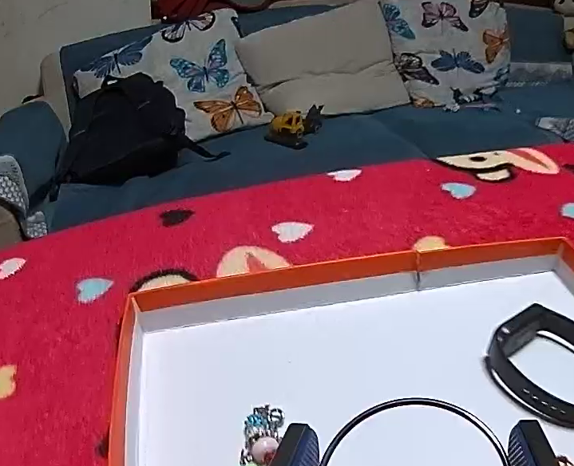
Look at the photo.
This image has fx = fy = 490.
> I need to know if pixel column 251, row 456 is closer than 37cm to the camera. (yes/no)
yes
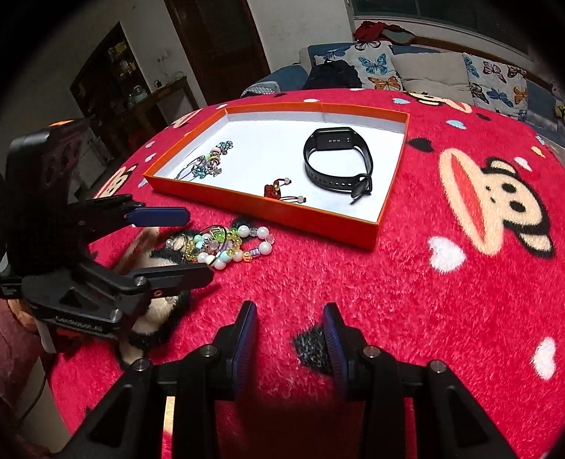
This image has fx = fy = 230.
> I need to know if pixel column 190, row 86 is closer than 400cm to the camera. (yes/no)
yes
